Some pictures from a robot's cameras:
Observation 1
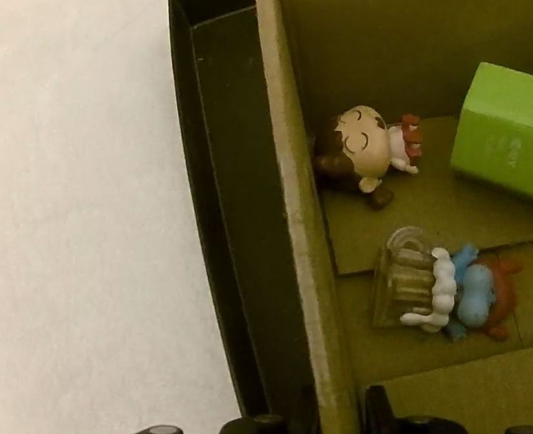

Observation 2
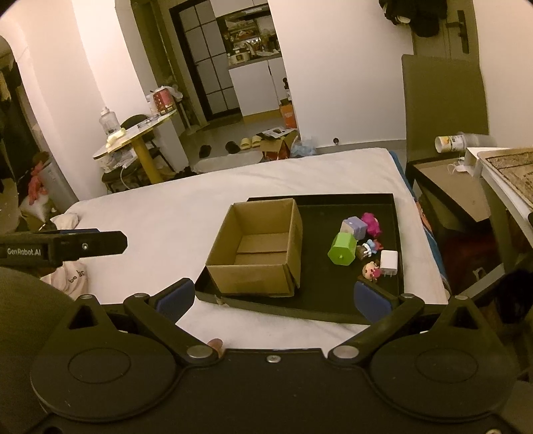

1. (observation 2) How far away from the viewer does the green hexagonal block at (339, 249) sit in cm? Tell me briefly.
That's 47.9 centimeters.
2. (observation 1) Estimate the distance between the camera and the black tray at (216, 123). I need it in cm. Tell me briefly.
I'd say 24.4 centimeters.
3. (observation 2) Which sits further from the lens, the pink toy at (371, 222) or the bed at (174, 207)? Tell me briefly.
The more distant is the bed.
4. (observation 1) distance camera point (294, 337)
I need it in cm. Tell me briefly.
I'd say 19.3 centimeters.
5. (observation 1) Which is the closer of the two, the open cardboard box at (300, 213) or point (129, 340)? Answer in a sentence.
It looks like the open cardboard box at (300, 213) is nearer.
